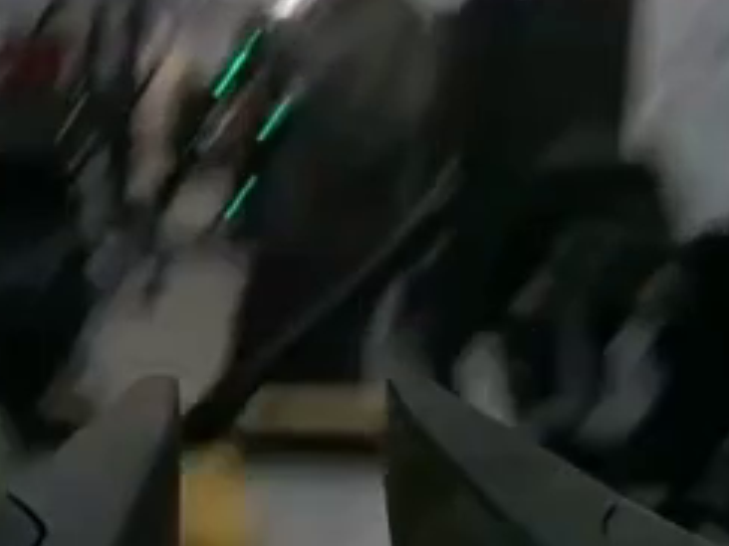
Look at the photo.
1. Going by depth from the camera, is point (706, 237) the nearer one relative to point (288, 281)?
Yes.
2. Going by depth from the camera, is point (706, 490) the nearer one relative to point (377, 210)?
Yes.
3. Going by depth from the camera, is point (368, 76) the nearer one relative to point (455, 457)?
No.
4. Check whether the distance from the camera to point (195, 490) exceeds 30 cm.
Yes.
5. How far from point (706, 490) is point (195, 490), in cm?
48.6
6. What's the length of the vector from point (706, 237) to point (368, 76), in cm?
113.3
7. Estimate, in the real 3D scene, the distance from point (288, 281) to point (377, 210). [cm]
22.8
